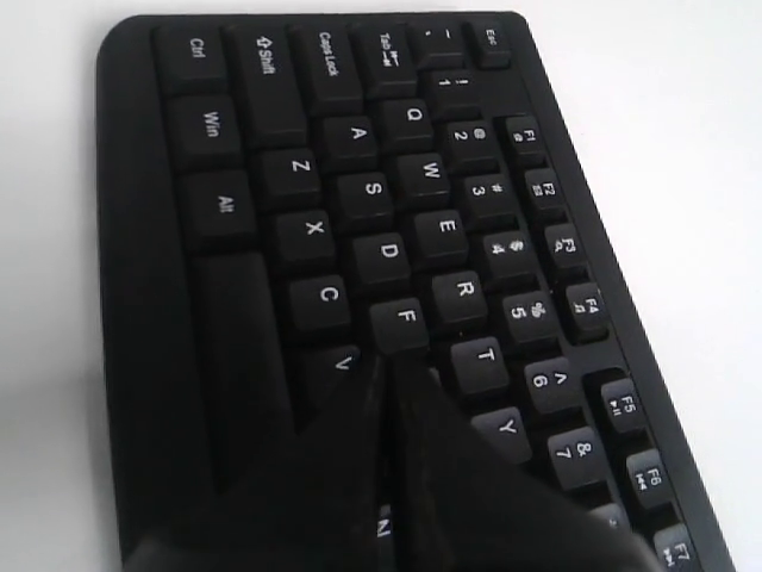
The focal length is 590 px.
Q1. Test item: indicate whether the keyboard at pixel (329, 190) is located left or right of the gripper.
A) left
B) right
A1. A) left

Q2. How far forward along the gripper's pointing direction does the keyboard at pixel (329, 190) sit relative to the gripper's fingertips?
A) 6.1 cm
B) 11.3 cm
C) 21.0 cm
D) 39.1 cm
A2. A) 6.1 cm

